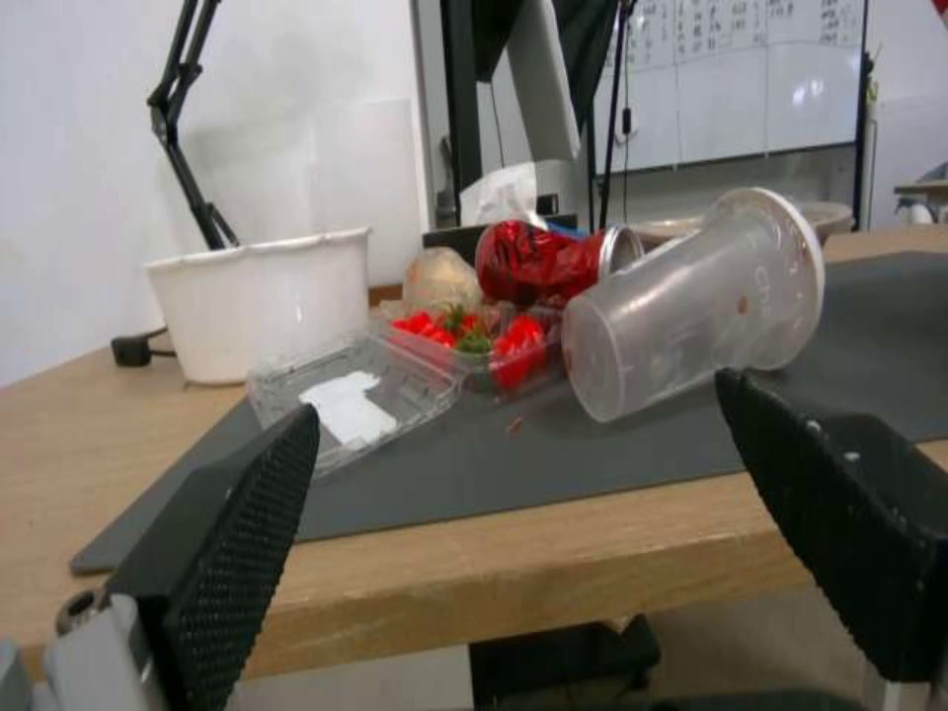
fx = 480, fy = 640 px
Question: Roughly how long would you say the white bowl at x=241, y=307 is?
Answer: 7.1 inches.

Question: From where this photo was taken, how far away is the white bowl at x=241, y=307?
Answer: 16.2 inches.

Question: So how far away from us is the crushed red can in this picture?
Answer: 15.2 inches.

